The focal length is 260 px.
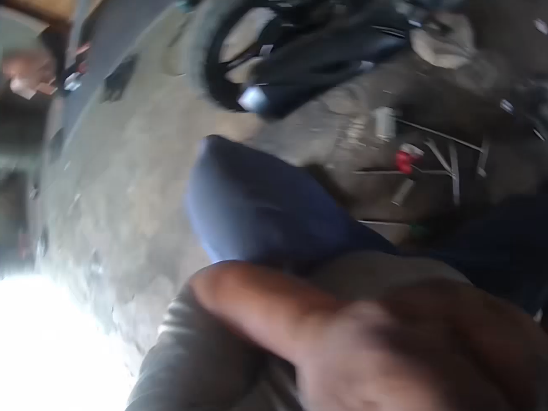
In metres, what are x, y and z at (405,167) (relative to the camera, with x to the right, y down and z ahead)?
(0.357, -0.106, 0.634)

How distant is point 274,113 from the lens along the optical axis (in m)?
0.438

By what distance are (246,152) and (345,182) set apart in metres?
0.386

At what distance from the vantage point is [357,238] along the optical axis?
16.40 inches

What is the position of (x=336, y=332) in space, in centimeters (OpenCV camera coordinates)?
(4.3, 9.6, 17.2)

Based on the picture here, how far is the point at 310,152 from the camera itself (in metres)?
0.749

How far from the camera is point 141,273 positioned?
1037 millimetres

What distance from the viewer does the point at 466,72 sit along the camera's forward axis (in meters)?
0.550

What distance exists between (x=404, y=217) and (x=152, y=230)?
950mm

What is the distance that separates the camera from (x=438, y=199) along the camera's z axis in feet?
1.963

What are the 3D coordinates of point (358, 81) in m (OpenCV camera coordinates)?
(0.235, -0.371, 0.668)

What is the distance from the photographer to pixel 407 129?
64.6cm

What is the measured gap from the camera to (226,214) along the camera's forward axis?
375 millimetres

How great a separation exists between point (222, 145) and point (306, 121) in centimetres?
43.2

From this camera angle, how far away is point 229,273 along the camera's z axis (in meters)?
0.239
